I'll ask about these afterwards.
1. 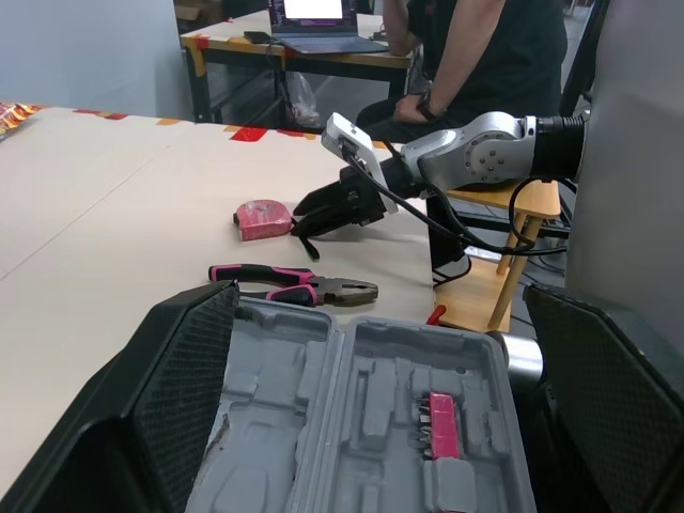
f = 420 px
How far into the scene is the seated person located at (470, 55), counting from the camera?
approximately 934mm
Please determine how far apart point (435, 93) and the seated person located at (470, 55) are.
approximately 110mm
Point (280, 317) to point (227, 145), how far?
approximately 402mm
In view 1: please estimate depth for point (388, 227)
approximately 483mm
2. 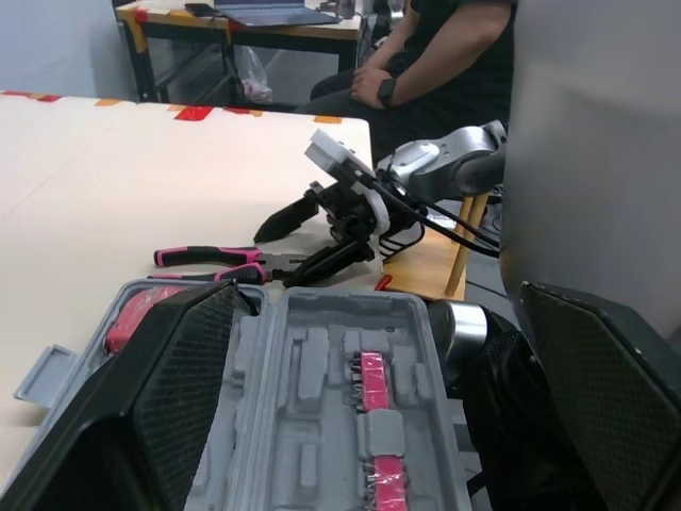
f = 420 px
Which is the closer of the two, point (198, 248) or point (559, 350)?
point (559, 350)
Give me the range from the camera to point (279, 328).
approximately 323mm
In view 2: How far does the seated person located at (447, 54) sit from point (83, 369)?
approximately 831mm
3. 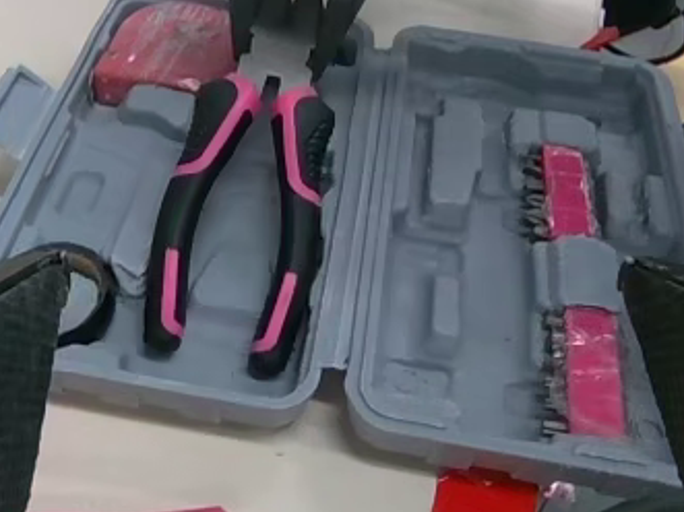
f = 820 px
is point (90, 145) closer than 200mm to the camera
no
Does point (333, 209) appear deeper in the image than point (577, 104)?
no
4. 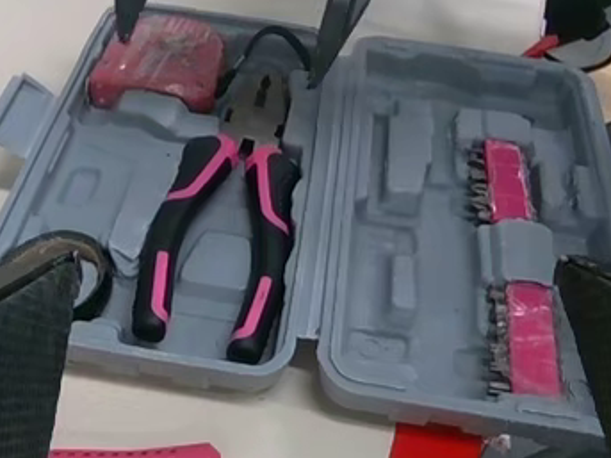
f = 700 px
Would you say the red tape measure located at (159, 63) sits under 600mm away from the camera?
yes
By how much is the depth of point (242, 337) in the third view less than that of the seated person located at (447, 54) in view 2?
575mm
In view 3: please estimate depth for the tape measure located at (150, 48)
approximately 333mm
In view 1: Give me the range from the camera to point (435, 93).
approximately 999mm
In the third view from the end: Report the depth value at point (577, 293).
approximately 88mm
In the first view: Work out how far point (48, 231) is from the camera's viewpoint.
approximately 445mm
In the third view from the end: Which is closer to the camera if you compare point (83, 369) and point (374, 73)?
point (83, 369)
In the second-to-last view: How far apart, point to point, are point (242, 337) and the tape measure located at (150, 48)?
approximately 139mm
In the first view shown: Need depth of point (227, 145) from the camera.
approximately 654mm
